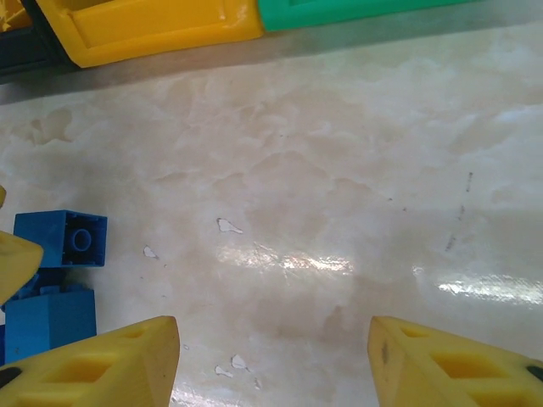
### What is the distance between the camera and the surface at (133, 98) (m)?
0.223m

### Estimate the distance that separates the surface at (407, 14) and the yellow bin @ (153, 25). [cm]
13.7cm

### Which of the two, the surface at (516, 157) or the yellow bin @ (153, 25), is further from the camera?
the yellow bin @ (153, 25)

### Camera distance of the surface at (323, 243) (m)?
0.171m

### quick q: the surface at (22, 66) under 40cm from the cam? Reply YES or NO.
YES

